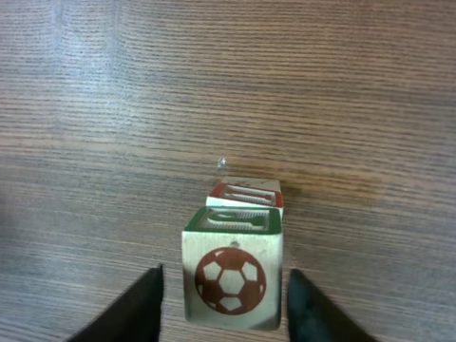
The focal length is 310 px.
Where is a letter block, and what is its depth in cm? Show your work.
Location: (231, 236)
Edges: (183, 268), (281, 268)
Apparent span = 281 - 183 = 98 px
Physical span: about 2.9 cm
Depth = focal length * physical span / apparent span = 310 * 2.9 / 98 = 9.2 cm
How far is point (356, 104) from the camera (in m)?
0.163
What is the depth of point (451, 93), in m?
0.156
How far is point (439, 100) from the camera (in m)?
0.157
